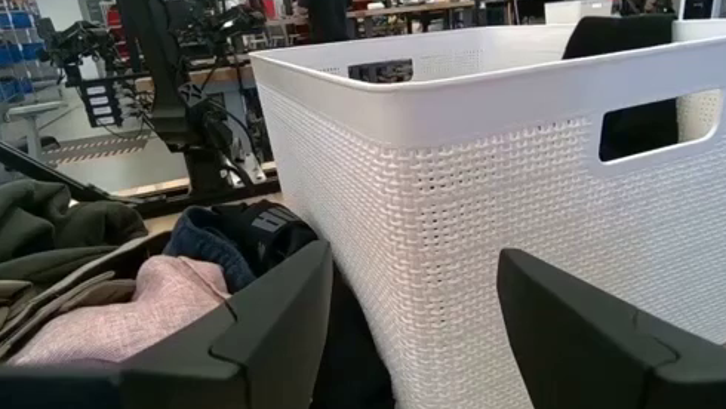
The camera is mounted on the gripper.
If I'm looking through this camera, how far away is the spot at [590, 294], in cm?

8 cm.

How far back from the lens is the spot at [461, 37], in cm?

It's about 49 cm away.

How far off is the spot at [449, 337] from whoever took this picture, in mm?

Roughly 215 mm.

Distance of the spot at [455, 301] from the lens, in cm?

21 cm.

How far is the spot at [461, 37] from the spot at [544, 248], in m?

Looks like 0.34 m.

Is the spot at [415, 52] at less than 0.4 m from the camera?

No

